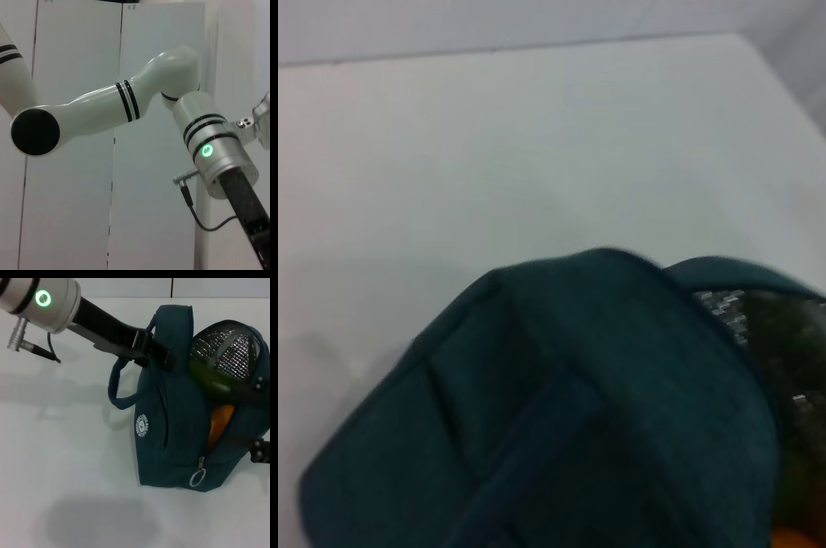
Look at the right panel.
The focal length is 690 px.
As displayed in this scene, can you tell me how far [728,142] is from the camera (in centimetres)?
64.8

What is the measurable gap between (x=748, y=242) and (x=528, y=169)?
21.1cm

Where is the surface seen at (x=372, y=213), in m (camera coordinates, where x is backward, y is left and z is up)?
(-0.398, 0.102, 0.034)

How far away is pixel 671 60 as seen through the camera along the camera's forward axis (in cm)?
66.6

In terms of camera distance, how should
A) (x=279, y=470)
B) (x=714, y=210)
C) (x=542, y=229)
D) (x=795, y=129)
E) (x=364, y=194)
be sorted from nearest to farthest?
(x=279, y=470), (x=364, y=194), (x=542, y=229), (x=714, y=210), (x=795, y=129)

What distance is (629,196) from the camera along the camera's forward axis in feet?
1.74

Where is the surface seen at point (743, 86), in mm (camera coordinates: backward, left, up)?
(-718, -196, 193)

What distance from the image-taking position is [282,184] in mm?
378

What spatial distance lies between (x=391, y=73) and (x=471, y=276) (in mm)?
154

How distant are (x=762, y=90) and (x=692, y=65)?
0.330 feet

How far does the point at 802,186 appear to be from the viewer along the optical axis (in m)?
0.68

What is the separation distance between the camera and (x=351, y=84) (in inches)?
17.30

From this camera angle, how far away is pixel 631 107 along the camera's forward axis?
0.59m

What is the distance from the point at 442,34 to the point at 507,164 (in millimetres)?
97

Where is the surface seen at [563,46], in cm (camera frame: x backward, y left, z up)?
(-58.0, -1.0, 18.9)

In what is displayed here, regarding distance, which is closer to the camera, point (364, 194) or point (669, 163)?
point (364, 194)

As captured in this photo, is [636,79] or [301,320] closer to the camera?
[301,320]

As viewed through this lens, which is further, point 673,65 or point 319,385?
point 673,65

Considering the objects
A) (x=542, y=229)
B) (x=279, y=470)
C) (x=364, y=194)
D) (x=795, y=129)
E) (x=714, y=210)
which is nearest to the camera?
(x=279, y=470)

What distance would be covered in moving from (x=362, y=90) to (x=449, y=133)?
0.06 meters

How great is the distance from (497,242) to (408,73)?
0.14 metres

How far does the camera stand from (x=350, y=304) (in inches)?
14.28

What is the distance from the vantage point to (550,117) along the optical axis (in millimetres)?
527
